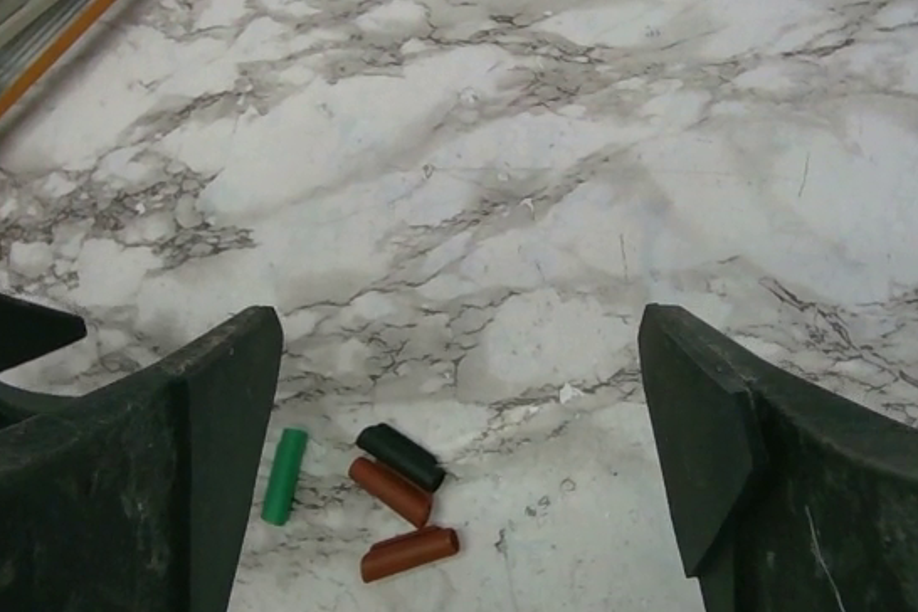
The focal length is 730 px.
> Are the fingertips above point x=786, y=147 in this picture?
no
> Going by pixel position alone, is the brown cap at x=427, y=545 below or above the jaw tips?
below
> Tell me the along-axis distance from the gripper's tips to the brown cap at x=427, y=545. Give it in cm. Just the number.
1.0
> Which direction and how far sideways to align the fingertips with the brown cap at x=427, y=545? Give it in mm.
20 left
